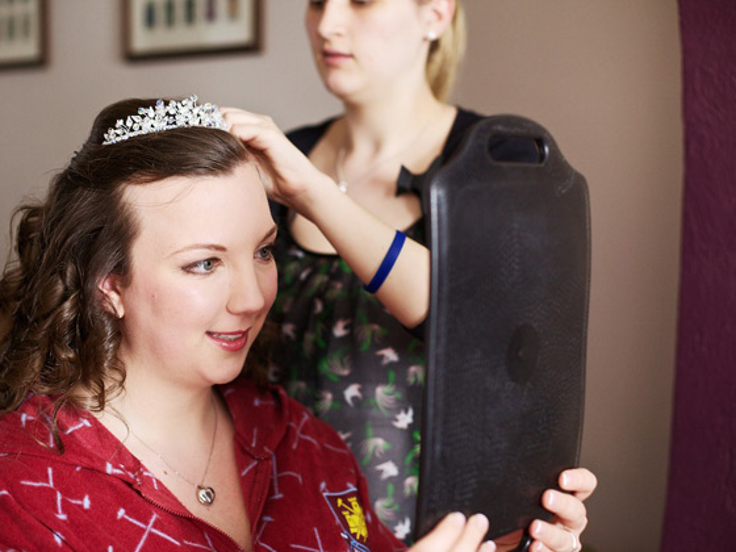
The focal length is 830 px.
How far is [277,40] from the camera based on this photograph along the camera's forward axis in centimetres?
269

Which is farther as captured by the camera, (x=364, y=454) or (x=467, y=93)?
(x=467, y=93)

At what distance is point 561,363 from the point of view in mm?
989

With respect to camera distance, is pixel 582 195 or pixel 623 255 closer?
pixel 582 195

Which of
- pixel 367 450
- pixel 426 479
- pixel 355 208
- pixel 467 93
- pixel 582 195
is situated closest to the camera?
pixel 426 479

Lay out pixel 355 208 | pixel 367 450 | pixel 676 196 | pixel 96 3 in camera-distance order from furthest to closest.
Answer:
pixel 96 3 > pixel 676 196 > pixel 367 450 > pixel 355 208

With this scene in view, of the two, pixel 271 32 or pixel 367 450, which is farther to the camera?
pixel 271 32

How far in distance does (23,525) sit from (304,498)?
451mm

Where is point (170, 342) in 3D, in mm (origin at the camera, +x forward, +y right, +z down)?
(1184, -281, 94)

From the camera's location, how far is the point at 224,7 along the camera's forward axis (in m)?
2.77

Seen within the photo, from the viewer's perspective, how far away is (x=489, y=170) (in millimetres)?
865

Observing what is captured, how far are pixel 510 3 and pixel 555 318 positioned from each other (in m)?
1.55

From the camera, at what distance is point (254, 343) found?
153 cm

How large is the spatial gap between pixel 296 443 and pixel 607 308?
99 cm

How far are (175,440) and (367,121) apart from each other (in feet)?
2.47

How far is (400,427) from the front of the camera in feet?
5.03

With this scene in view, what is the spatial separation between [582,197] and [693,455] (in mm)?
795

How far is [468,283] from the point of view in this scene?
821 mm

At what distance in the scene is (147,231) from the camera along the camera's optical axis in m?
1.18

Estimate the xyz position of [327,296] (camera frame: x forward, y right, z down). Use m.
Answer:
(1.60, -0.08, 0.04)

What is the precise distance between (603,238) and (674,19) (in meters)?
0.54

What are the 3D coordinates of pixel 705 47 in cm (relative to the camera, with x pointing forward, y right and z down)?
(147, 60, -40)

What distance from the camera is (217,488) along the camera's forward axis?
4.22 feet
